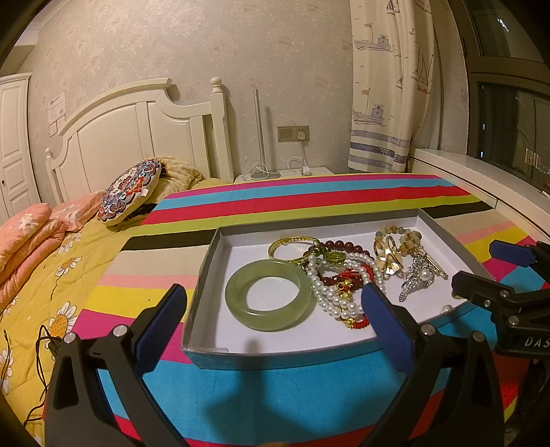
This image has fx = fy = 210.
### Not the pixel distance, the real one: how far is point <298, 325> from point <98, 254>? [cm]
77.4 centimetres

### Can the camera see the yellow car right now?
nope

### From where the camera sits, does point <370, 114> lie nearer than point <173, 276>?
nope

### Point to the shallow white box, then give the depth in cm.
<203, 275>, 18.9 centimetres

